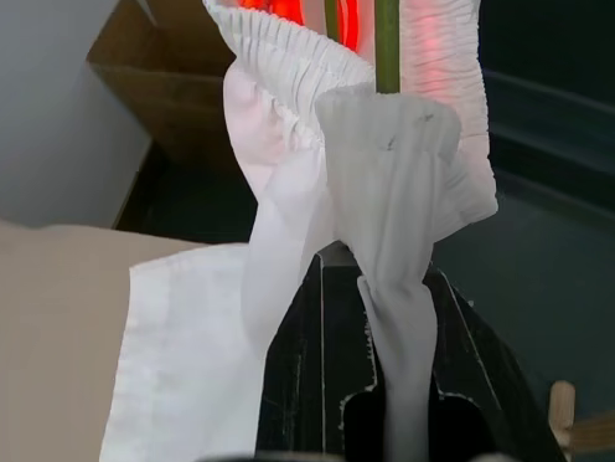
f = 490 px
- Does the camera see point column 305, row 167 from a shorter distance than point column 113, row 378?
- Yes
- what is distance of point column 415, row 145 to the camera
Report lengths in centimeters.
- 6.9 centimetres
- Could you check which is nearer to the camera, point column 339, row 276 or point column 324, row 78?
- Point column 339, row 276
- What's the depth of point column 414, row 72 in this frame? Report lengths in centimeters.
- 11.3 centimetres
